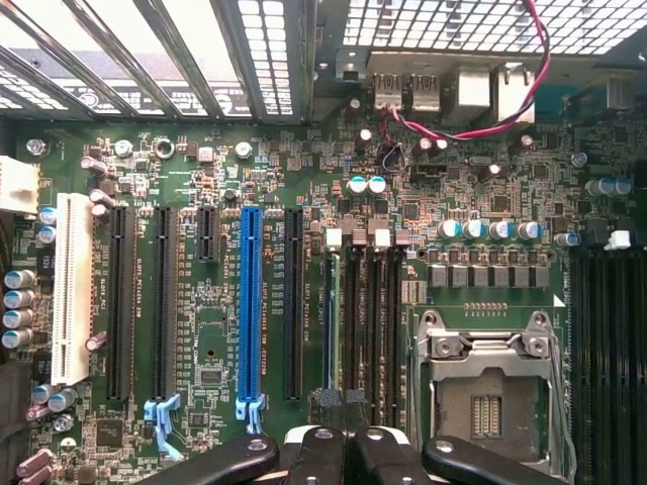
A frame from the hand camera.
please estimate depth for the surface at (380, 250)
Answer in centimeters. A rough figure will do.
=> About 19 cm.
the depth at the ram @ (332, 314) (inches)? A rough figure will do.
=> About 7 in.
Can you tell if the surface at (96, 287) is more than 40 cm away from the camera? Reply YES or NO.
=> NO.
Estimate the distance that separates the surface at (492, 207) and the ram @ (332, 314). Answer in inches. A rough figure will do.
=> About 4 in.
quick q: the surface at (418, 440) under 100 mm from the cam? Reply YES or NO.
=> NO.
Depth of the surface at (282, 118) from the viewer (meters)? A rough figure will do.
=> About 0.19 m.
